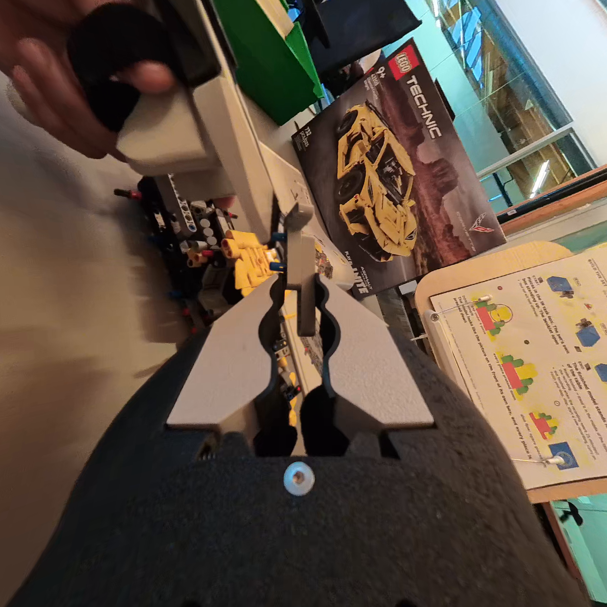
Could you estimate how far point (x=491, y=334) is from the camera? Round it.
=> 39 centimeters.
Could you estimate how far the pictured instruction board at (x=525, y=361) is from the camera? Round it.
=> 37 centimeters.
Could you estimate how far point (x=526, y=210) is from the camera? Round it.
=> 123 centimeters.
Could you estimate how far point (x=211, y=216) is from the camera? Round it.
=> 22 centimeters.
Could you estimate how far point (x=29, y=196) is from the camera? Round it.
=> 15 centimeters.
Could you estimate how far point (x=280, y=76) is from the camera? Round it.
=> 43 centimeters.
